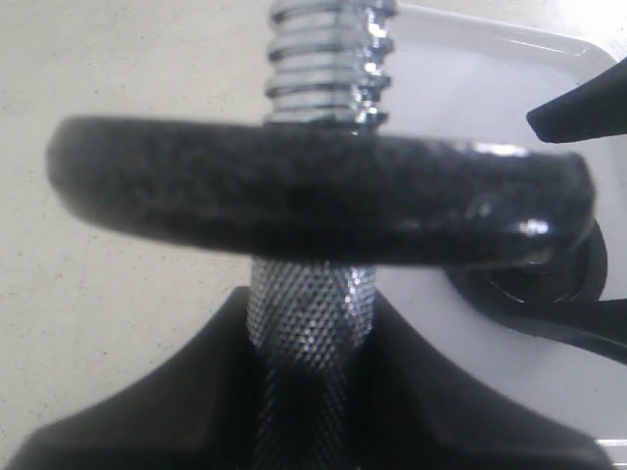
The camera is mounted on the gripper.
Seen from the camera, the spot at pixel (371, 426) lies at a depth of 88 millimetres.
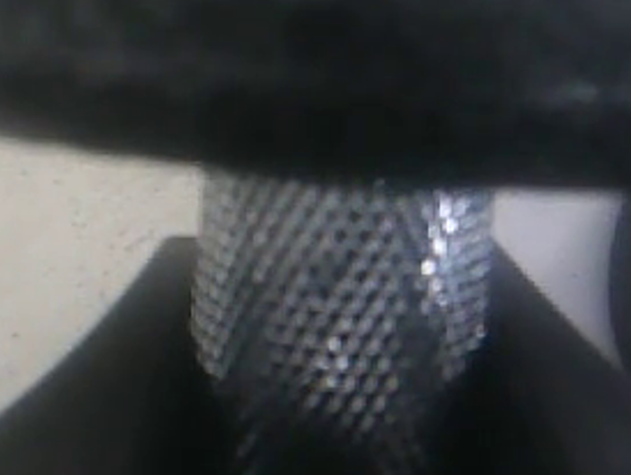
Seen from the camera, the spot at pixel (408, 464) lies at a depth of 90 millimetres.
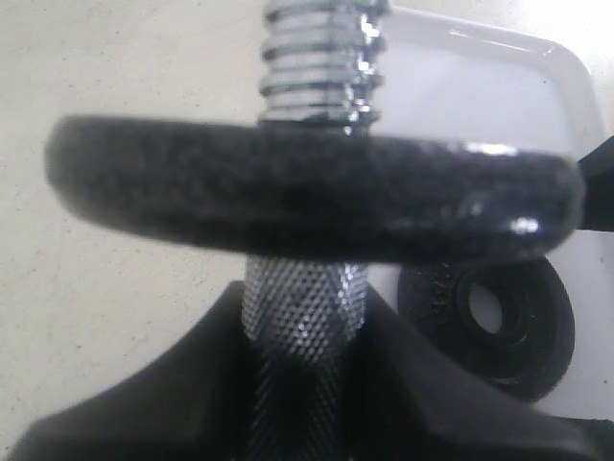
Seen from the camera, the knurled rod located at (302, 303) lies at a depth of 85 millimetres.
